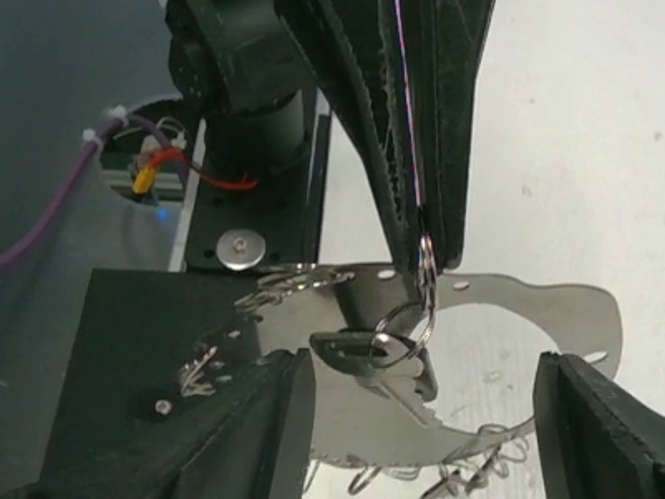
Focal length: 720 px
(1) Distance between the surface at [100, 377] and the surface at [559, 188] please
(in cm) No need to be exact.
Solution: 32cm
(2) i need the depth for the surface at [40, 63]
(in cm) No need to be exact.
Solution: 56cm
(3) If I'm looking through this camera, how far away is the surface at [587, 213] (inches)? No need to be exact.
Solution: 19in
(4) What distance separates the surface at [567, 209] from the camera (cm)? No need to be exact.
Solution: 48cm
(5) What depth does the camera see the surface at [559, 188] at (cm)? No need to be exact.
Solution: 49cm
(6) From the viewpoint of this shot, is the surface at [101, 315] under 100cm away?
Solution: yes
